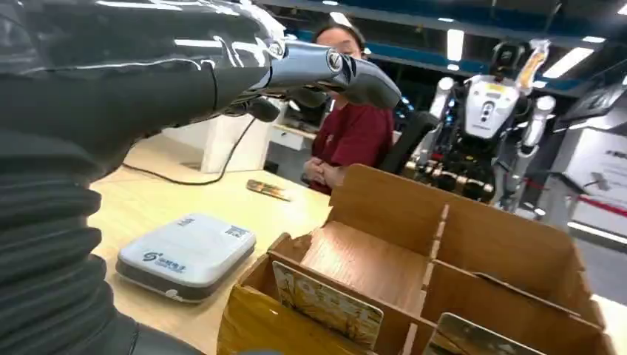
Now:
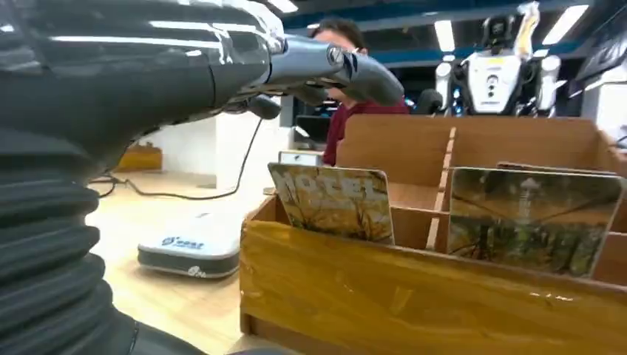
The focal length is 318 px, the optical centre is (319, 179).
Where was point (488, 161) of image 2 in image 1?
[469, 245]
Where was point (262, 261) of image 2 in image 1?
[246, 327]
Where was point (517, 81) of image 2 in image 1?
[511, 112]
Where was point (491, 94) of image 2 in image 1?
[484, 119]
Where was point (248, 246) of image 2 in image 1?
[233, 309]
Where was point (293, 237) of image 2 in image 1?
[280, 315]
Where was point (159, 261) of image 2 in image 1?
[138, 276]
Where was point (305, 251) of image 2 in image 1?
[289, 332]
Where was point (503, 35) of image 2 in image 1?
[509, 64]
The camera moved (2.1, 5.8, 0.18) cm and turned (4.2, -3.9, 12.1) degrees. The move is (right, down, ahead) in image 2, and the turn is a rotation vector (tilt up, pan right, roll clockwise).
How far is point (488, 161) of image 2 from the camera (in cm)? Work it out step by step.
Match in image 1: (469, 245)
Lens distortion: small
Corrected for the turn = (469, 245) rotated by (-4.2, 3.9, -12.1) degrees = (512, 235)
Shift in y = 235 − 161 = 74 px
Pixels from centre = 235 − 179 = 56 px
Depth = (focal length × move down − pixels from centre × move ahead) / shift = (318 × 5.8 − 56 × 0.18) / 74 = (1844.4 − 10.08) / 74 = 1834.32 / 74 = 24.8 cm
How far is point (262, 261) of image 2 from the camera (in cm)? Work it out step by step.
Match in image 1: (246, 327)
Lens distortion: small
Corrected for the turn = (246, 327) rotated by (-4.2, 3.9, -12.1) degrees = (302, 365)
Shift in y = 365 − 261 = 104 px
Pixels from centre = 365 − 179 = 186 px
Depth = (focal length × move down − pixels from centre × move ahead) / shift = (318 × 5.8 − 186 × 0.18) / 104 = (1844.4 − 33.48) / 104 = 1810.92 / 104 = 17.4 cm
